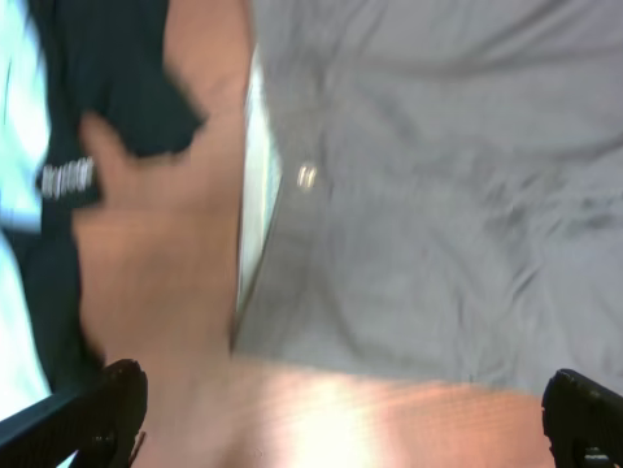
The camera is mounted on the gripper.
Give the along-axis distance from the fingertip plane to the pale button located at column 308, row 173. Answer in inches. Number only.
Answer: 12.3
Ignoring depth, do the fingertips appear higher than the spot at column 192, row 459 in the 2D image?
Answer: yes
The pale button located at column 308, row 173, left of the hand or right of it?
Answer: left
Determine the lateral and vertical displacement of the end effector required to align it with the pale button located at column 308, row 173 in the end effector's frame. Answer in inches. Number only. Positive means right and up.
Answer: [-1.5, -2.0]
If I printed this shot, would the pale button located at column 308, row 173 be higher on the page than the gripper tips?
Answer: yes
